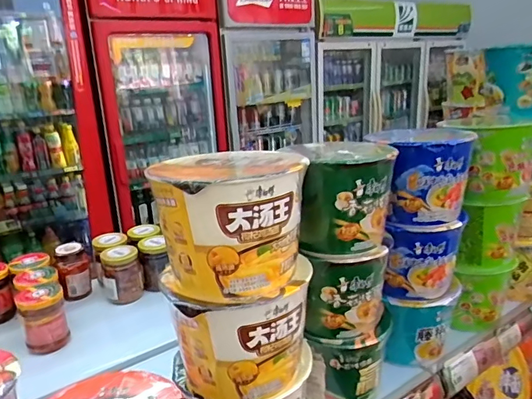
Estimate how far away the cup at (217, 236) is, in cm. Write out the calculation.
Edge pixels: (144, 171), (306, 171)
True size: about 14.9 cm
Size in the image = 306 - 144 = 162 px
Focal length: about 450 px
Depth = focal length * true size / size in the image = 450 * 14.9 / 162 = 41.4 cm
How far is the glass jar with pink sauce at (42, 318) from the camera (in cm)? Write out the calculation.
Edge pixels: (36, 287), (52, 352)
True size: about 10.5 cm
Size in the image = sqrt((52 - 36)^2 + (352 - 287)^2) = 67 px
Depth = focal length * true size / size in the image = 450 * 10.5 / 67 = 70.5 cm
